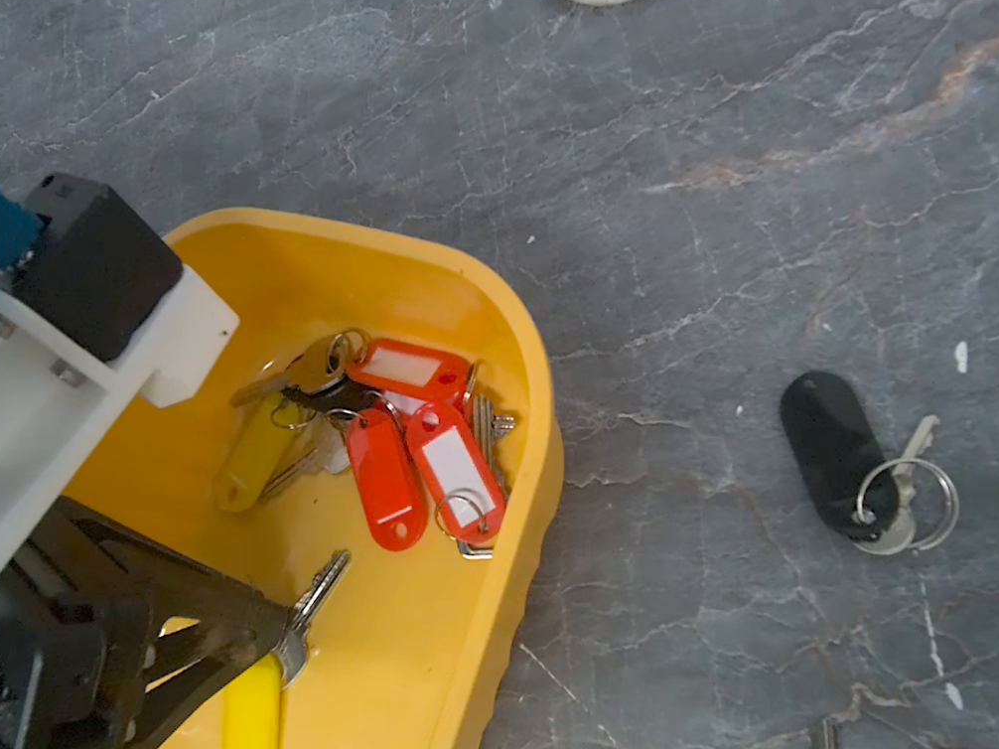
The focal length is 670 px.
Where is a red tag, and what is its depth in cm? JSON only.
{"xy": [381, 464], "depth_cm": 23.8}
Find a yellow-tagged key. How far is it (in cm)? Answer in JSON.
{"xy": [275, 423], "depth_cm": 26.1}
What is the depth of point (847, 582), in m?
0.20
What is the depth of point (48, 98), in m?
0.37
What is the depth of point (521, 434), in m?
0.23
